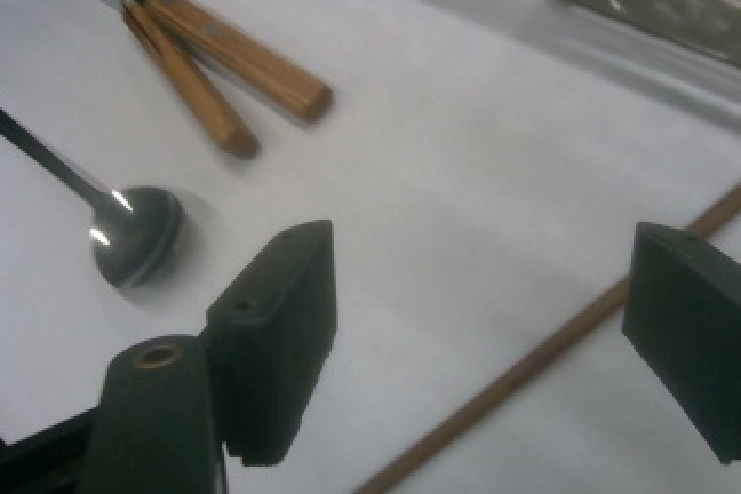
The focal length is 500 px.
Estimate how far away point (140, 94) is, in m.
0.211
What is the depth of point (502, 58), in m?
0.191
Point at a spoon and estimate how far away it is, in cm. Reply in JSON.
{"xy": [138, 213], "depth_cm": 16.9}
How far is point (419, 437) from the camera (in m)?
0.143
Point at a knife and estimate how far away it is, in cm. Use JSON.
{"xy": [257, 65], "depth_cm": 19.2}
